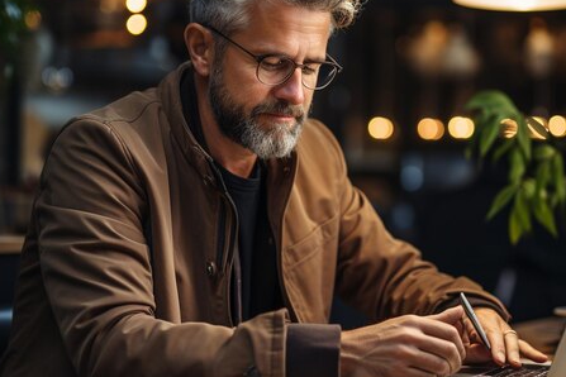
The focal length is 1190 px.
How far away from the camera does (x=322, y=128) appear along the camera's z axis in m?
2.69

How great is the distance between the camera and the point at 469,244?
536cm

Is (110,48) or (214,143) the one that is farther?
(110,48)

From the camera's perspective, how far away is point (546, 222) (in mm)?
2666

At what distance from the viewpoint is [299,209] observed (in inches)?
95.9

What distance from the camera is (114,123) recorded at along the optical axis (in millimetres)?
2120

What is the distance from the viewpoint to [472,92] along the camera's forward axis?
10.1 m

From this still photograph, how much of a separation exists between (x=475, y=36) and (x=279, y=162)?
7.79 metres

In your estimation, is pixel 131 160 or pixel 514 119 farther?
pixel 514 119

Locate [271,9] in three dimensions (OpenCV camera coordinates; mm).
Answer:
(-21, -334, 2213)

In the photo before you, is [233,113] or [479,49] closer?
[233,113]

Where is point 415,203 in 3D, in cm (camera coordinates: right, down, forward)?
(98, 11, 875)

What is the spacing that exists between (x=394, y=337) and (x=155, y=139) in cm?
66

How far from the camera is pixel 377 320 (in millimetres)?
2590

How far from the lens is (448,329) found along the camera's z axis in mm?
1763

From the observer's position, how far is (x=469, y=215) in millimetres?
5429

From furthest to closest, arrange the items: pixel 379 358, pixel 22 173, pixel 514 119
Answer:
pixel 22 173 → pixel 514 119 → pixel 379 358

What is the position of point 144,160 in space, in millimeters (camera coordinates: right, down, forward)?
(-244, -50, 2106)

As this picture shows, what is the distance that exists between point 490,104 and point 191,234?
2.58ft

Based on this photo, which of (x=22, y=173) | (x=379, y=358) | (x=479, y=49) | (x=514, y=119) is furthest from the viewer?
(x=479, y=49)

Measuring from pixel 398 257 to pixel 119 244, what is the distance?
0.84 metres

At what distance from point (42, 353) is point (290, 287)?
52cm

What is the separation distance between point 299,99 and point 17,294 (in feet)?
2.07
